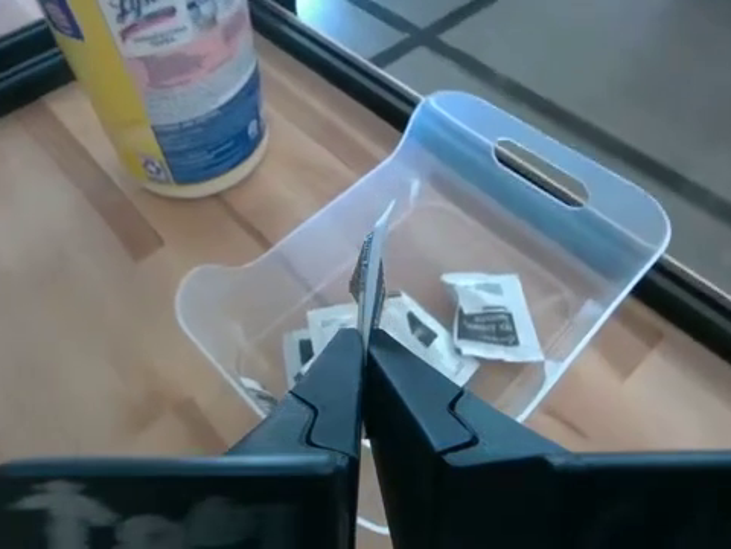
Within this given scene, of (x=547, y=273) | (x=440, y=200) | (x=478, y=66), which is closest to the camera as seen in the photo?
(x=547, y=273)

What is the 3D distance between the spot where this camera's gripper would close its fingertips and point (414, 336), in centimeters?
14.2

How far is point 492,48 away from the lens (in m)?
1.859

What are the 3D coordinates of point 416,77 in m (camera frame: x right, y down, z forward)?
(0.176, -0.696, 1.758)

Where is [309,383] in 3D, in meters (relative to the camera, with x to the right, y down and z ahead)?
(-0.009, 0.017, 0.078)

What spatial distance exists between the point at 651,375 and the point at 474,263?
0.363 ft

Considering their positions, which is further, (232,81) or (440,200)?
(440,200)

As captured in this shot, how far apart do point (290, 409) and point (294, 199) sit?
0.910 feet

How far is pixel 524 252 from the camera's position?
312 millimetres

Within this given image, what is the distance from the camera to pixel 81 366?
267 millimetres

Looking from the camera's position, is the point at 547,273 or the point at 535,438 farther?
the point at 547,273

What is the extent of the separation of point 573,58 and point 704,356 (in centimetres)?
183.3

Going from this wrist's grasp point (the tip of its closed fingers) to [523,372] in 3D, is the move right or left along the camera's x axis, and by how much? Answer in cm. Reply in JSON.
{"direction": "right", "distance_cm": 8.3}

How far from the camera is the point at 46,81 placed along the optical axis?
383 millimetres

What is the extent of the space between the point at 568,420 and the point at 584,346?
4.3 centimetres

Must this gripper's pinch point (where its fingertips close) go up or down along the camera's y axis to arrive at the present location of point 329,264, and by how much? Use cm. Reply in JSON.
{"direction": "up", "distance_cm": 2.4}

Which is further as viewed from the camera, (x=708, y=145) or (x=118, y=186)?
(x=708, y=145)

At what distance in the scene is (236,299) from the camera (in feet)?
0.952

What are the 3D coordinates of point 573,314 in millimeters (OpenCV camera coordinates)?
(117, 23, 292)

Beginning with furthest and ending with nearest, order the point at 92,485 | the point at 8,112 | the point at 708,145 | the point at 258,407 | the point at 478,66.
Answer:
the point at 478,66 > the point at 708,145 > the point at 8,112 > the point at 258,407 > the point at 92,485

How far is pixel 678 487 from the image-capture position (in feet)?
0.119

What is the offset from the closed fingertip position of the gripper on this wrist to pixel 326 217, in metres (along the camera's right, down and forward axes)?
(-0.023, -0.048, 0.155)

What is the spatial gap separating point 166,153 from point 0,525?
0.291 meters

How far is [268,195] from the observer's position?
13.23 inches

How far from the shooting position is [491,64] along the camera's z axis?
1.803 meters

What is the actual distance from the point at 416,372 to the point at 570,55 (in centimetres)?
206.2

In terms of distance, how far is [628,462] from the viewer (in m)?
0.037
